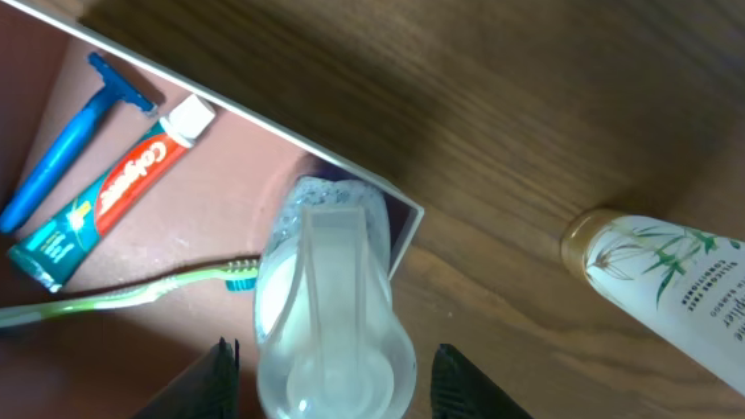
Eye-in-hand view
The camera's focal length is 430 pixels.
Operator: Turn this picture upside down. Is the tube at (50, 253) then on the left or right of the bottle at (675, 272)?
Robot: right
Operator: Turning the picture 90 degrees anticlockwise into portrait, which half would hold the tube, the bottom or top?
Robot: bottom
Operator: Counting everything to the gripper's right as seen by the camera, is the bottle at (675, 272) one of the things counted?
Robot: yes
